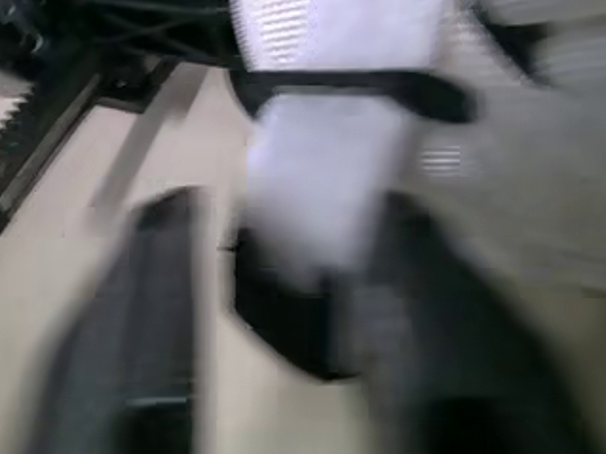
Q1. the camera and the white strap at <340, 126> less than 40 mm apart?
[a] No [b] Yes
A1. a

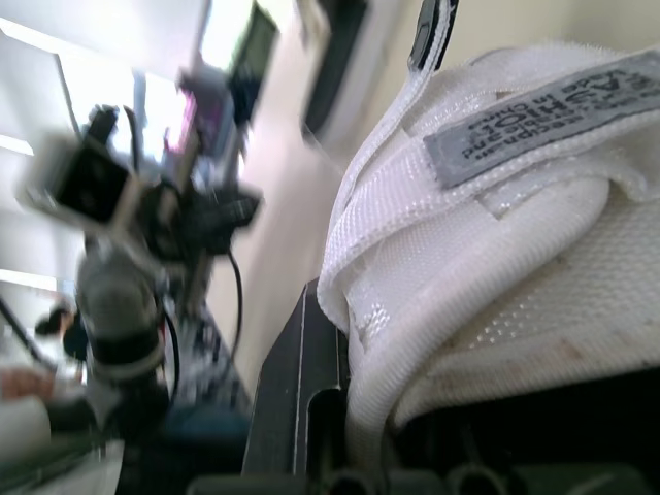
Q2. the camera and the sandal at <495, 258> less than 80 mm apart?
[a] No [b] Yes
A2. b

